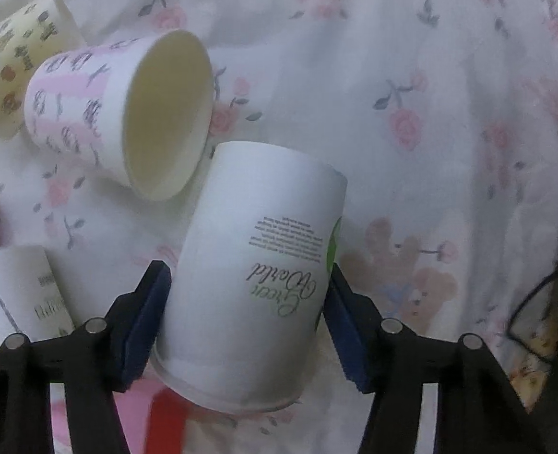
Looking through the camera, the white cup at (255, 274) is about eight centimetres away.
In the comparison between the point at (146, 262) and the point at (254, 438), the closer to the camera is the point at (146, 262).
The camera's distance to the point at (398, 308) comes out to sixteen centimetres.
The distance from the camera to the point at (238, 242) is nine centimetres.
